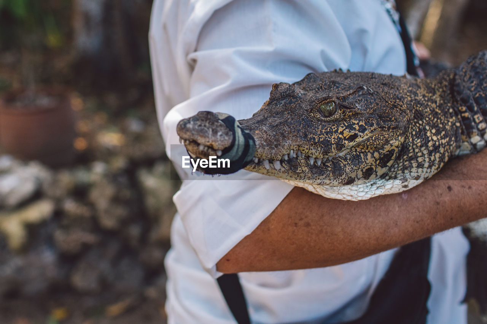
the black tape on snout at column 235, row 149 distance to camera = 58.4 cm
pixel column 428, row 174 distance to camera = 83.7 cm
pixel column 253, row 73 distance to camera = 81.0 cm
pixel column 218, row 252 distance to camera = 82.1 cm
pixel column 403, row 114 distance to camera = 78.8 cm
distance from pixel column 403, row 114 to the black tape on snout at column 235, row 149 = 34.6 cm
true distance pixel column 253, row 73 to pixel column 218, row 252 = 31.2 cm
